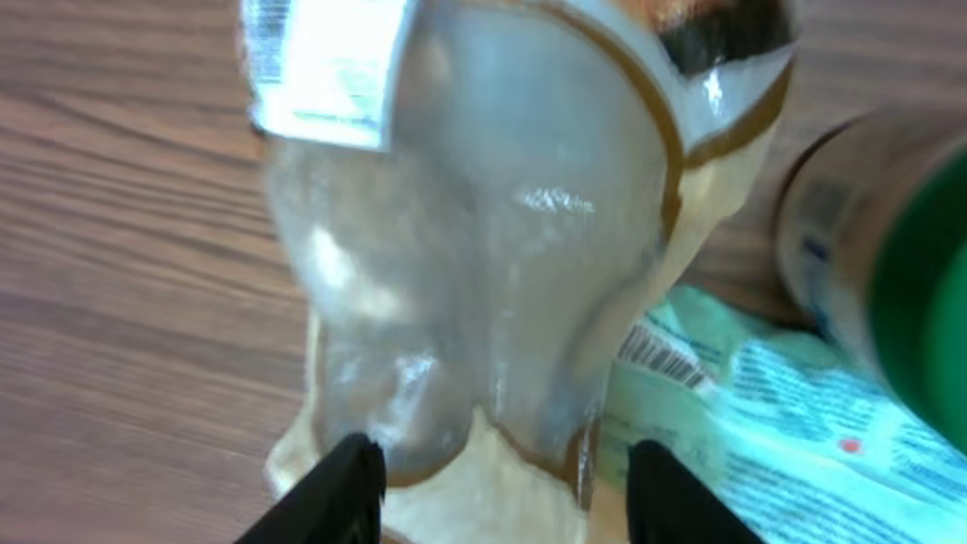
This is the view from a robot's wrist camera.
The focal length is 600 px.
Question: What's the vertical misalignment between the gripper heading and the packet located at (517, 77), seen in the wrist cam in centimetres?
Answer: Around 5.3 cm up, I think.

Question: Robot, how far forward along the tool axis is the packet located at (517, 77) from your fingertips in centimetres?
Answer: 5.0 cm forward.

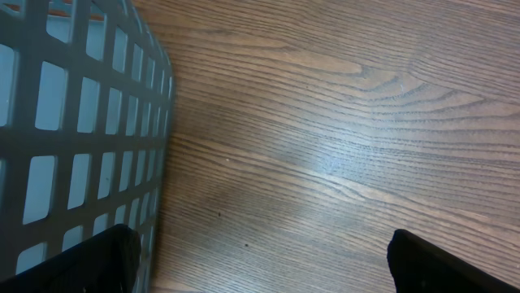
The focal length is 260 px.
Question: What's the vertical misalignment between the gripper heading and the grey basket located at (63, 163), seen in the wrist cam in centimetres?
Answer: Around 1.2 cm up, I think.

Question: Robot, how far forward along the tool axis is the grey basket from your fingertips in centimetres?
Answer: 3.4 cm forward.

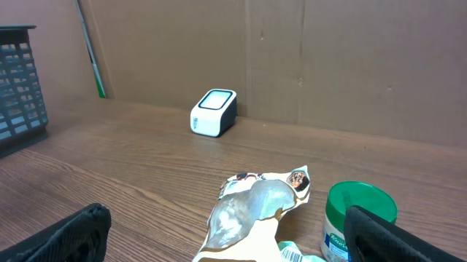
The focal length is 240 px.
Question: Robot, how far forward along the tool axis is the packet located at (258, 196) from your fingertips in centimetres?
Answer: 16.3 cm forward.

